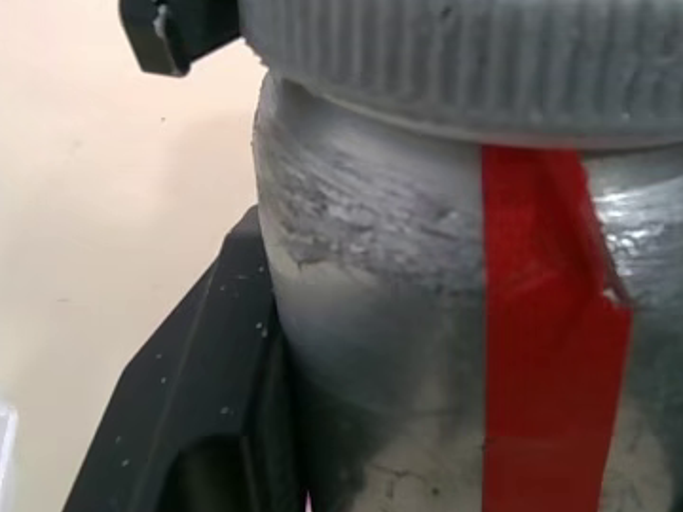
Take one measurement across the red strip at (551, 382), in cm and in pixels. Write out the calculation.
True size ≈ 1.0 cm
Edges: (489, 382), (622, 384)
Apparent size = √((622 - 489)² + (384 - 382)²) = 133 px
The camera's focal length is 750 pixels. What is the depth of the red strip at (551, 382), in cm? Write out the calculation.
Depth = focal length · true size / apparent size = 750 · 1.0 / 133 = 5.6 cm
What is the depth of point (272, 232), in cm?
6.4
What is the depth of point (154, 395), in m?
0.061
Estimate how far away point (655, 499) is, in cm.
6.5
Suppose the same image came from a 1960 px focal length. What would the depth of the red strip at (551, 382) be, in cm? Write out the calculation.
Depth = focal length · true size / apparent size = 1960 · 1.0 / 133 = 14.7 cm
